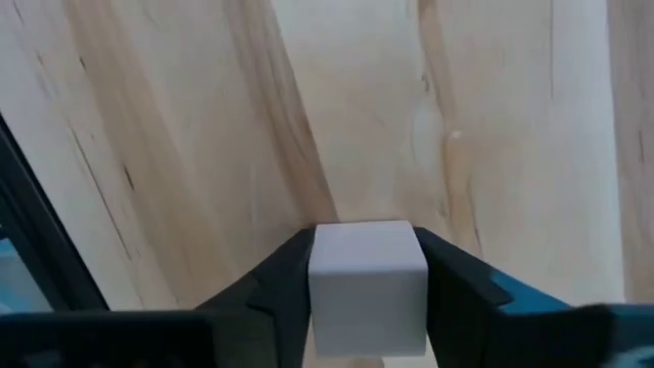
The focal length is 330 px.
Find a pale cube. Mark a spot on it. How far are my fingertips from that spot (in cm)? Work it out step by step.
Where the fingertips would meet: pixel (366, 241), depth ≈ 10.9 cm
Pale cube: pixel (365, 286), depth ≈ 8.4 cm
Forward = object depth − fingertip depth = 8.4 − 10.9 = -2.5 cm
Right of the fingertips ≈ -0.3 cm
Down from the fingertips ≈ 0.7 cm
Distance = √(forward² + right² + down²) = √((-2.5)² + (-0.3)² + 0.7²) = 2.6 cm
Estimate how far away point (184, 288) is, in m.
0.120
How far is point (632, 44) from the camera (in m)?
0.091
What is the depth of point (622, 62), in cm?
9.3
